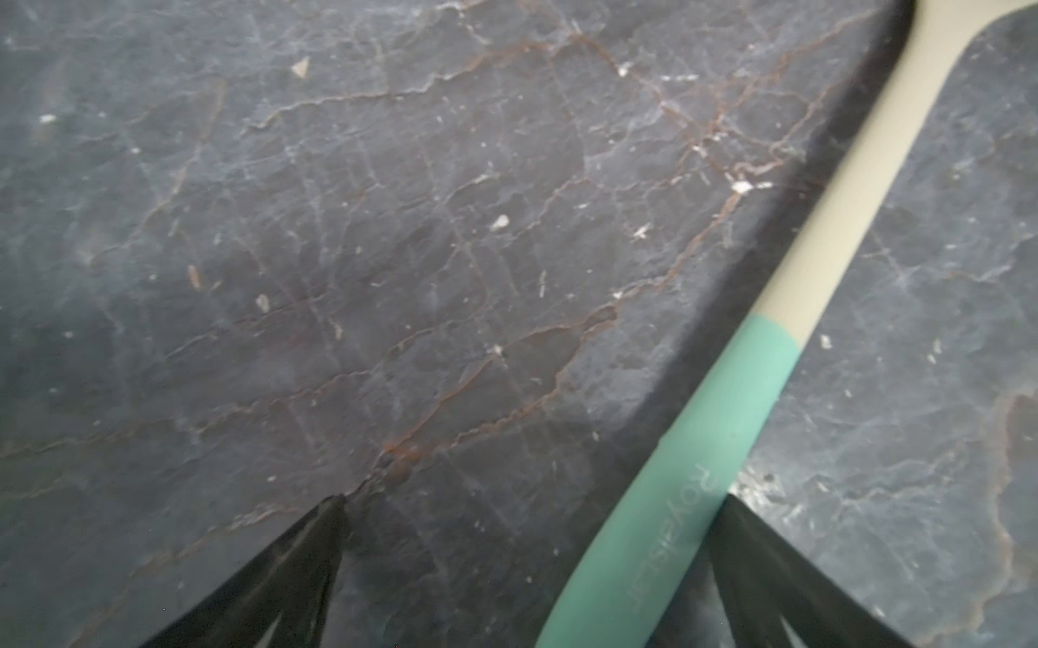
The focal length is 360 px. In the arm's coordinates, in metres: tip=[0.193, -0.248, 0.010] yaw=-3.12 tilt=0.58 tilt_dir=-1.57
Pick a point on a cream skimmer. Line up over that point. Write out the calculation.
Cream skimmer: pixel (724, 403)
Where the gripper would land: (524, 517)
Offset right in the picture: about 0.050 m
Offset up in the picture: about 0.028 m
Picture right, in the arm's axes = (cos(yaw), sin(yaw)) = (cos(-3.12), sin(-3.12)) = (-1.000, -0.022)
Picture up, in the arm's axes = (-sin(yaw), cos(yaw)) = (0.022, -1.000)
Move = offset right * picture right + offset up * picture up = 0.050 * (-1.000, -0.022) + 0.028 * (0.022, -1.000) = (-0.049, -0.029) m
New position = tip + move = (0.193, -0.248) + (-0.049, -0.029) = (0.144, -0.277) m
Distance to move = sqrt((-0.049)^2 + (-0.029)^2) = 0.057 m
Lined up before the move (within 0.02 m)? 0.057 >= 0.02, so no
